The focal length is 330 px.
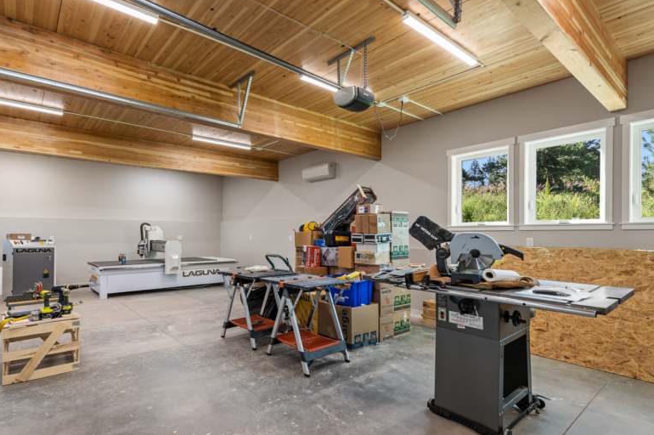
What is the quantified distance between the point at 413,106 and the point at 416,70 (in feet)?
4.09

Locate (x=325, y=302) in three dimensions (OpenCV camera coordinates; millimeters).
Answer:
(-47, 1083, 4183)

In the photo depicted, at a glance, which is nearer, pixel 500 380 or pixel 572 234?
pixel 500 380

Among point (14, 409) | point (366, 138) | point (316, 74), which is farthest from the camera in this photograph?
point (366, 138)

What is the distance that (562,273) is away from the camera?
4110 mm

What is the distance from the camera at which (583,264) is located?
3987 millimetres

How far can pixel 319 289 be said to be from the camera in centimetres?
350

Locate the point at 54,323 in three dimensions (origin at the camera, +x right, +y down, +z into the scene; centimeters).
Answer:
(-265, 103, 288)

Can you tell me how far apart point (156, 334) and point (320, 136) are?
4002 millimetres

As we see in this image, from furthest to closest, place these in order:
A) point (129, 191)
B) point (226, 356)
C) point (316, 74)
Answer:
point (129, 191) > point (316, 74) > point (226, 356)

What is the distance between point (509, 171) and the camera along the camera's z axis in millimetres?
5267

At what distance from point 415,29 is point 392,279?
94.0 inches

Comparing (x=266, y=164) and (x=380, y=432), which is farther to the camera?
(x=266, y=164)

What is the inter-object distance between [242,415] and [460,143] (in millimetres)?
5045

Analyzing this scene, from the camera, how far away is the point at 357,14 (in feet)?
10.9

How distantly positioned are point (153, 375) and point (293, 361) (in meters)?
1.42

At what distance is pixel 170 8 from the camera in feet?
9.99

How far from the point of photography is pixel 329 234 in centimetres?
504

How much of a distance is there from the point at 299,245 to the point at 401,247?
5.25 ft

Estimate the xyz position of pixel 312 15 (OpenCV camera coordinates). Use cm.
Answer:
(-17, -189, 330)

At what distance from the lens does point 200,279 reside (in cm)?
800

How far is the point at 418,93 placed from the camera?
5084mm

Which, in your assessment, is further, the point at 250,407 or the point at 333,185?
the point at 333,185
